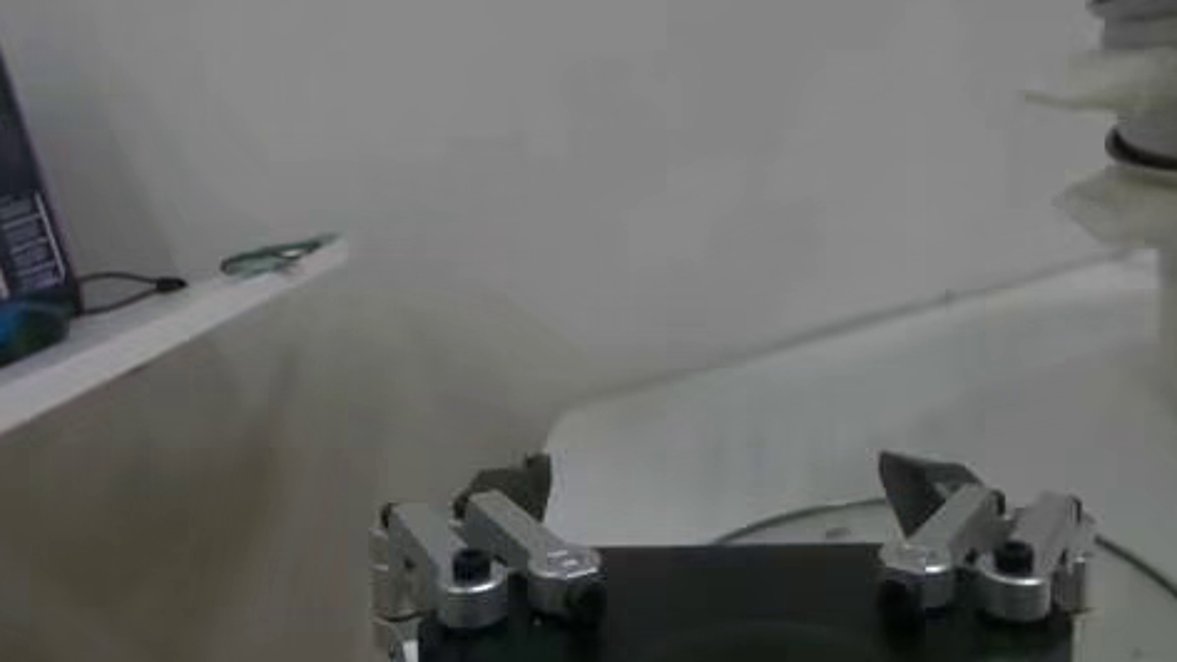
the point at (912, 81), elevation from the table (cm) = 18.3
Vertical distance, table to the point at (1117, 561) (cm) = 0.0
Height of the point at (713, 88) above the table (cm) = 22.6
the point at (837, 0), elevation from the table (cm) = 26.1
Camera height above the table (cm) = 24.6
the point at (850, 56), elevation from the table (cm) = 21.7
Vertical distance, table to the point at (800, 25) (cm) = 25.2
